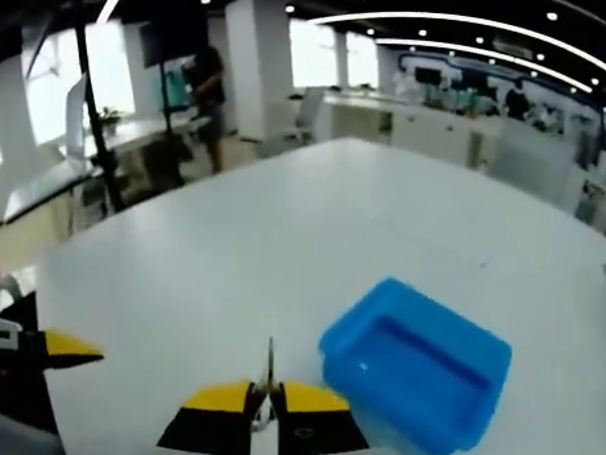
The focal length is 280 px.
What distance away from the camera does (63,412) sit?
0.533 ft

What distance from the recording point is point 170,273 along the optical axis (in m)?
0.380

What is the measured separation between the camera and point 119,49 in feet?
9.058

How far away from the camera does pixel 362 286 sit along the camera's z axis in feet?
1.192

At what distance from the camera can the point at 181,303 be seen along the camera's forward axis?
1.072 feet

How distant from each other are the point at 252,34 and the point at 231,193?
3530 mm

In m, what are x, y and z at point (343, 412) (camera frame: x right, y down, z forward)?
(0.015, 0.059, 0.076)

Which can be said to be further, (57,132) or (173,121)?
(57,132)

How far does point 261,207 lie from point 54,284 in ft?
1.418

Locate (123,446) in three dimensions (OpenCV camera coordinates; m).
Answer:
(-0.156, 0.200, 0.155)

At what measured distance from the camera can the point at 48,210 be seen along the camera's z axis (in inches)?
97.45

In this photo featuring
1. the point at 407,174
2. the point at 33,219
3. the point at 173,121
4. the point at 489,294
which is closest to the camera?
the point at 489,294

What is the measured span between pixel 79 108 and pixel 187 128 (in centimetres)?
155.8

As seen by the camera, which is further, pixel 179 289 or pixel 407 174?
pixel 407 174

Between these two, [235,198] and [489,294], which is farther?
[235,198]

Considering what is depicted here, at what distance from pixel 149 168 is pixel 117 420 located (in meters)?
2.652

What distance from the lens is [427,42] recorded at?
14.662 ft

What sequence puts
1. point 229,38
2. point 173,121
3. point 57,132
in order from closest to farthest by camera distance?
point 173,121, point 57,132, point 229,38

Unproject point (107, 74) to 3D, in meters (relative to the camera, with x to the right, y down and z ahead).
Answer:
(-2.646, -2.257, 2.804)

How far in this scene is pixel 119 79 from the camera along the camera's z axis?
2.981 metres

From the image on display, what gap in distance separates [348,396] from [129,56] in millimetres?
4554

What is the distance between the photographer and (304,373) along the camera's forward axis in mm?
250

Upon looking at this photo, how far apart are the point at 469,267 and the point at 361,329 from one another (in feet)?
0.791
